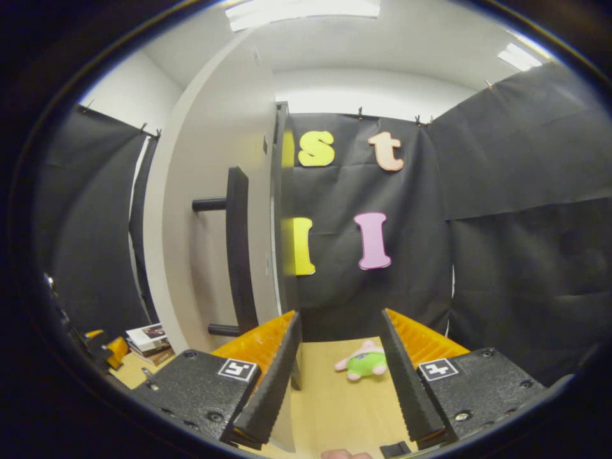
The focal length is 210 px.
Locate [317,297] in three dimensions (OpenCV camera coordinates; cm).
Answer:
(5.2, 38.8, 97.7)

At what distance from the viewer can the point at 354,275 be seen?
0.96 m

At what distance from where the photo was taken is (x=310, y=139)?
1056 millimetres

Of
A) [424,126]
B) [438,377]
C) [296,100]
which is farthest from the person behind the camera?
[296,100]

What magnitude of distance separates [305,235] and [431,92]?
1518 millimetres

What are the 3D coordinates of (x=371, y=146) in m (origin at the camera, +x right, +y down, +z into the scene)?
(0.354, -0.536, 1.017)

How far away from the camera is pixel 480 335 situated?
0.59 meters

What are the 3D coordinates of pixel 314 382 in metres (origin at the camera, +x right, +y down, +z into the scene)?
(0.001, 0.635, 0.551)

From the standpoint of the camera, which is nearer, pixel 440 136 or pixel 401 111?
pixel 440 136

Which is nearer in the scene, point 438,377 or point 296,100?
point 438,377

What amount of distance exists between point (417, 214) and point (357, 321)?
28.07 inches

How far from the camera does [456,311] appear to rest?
0.80 m

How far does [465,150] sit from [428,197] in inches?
14.36

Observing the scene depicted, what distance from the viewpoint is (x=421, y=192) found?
3.082 ft

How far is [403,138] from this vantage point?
98.7 cm

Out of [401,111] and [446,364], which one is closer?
[446,364]

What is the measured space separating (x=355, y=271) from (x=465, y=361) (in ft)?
3.11

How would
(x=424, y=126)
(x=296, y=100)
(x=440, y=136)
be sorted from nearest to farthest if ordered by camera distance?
(x=440, y=136) → (x=424, y=126) → (x=296, y=100)

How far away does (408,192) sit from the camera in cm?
94.9

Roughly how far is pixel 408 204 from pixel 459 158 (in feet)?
1.31

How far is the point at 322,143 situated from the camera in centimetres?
105.1

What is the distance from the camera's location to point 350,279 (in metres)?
0.96

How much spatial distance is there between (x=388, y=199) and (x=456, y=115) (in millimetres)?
679
